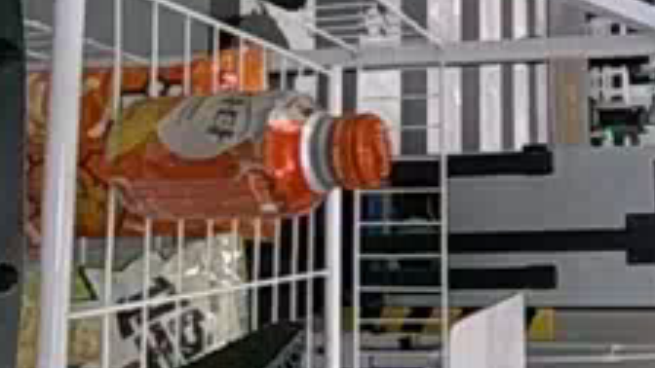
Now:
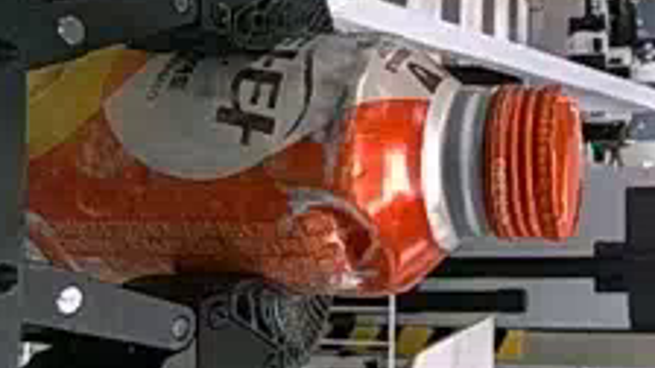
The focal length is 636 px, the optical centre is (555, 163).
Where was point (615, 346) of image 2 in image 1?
[642, 321]
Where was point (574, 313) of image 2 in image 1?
[605, 287]
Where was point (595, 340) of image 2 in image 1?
[621, 316]
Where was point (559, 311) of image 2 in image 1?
[590, 285]
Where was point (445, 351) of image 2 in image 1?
[479, 325]
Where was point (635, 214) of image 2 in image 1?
out of view
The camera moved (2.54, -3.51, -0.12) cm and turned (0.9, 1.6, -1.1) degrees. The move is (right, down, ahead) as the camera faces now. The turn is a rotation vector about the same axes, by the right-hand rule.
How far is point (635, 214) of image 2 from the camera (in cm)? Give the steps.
Match in image 1: out of view, so can't triangulate
Depth by eye ≈ 145.6 cm
